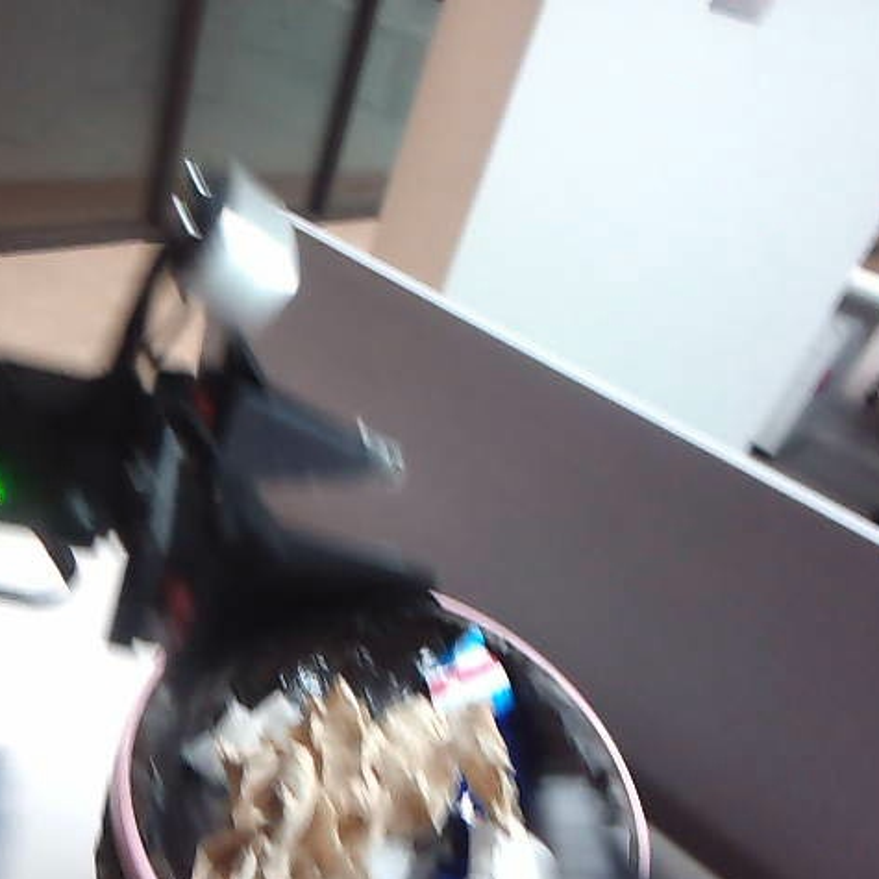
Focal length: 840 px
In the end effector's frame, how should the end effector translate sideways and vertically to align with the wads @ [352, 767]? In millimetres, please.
right: 5 mm, then down: 230 mm
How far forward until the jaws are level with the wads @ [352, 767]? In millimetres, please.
~176 mm
